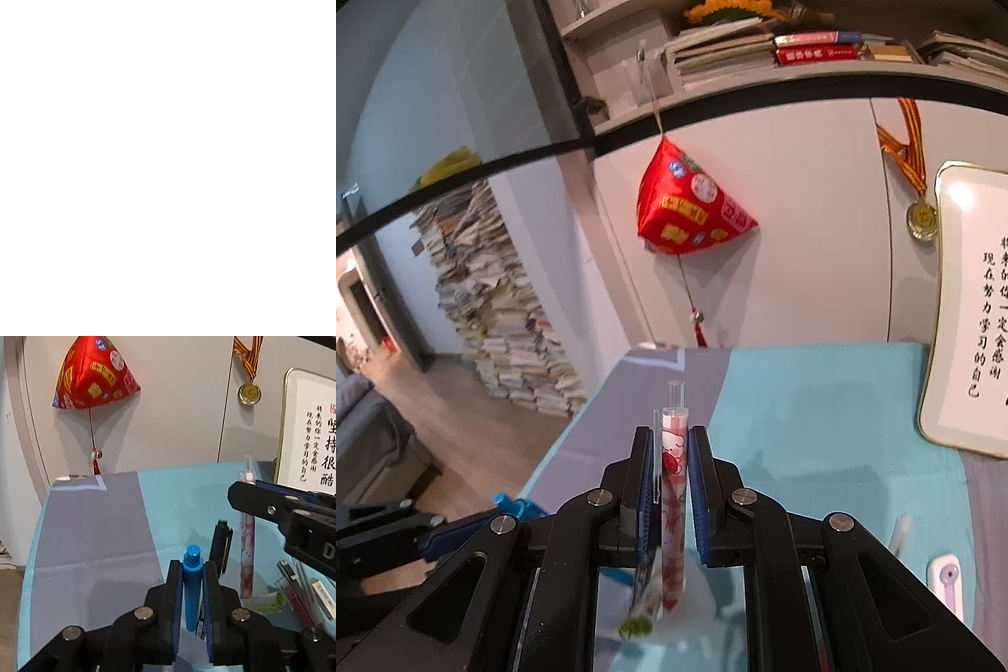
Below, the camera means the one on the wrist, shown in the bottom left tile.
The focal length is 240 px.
Can you tell how far the counter at pixel (x=102, y=535) is from the camera, in metres? Leave out the unit. 0.316
What's the distance from my viewpoint to the spot at (x=75, y=576), in metres? Leave out the unit. 0.262
Say how far the counter at pixel (x=102, y=535) is from the spot at (x=131, y=564). [metres] Leave out the unit. 0.066
Quick one: depth of the spot at (x=3, y=454), in metres? Leave out the unit. 0.494
Is the spot at (x=89, y=504) nearer the camera than the spot at (x=131, y=564), or is it the reverse? spot at (x=131, y=564)
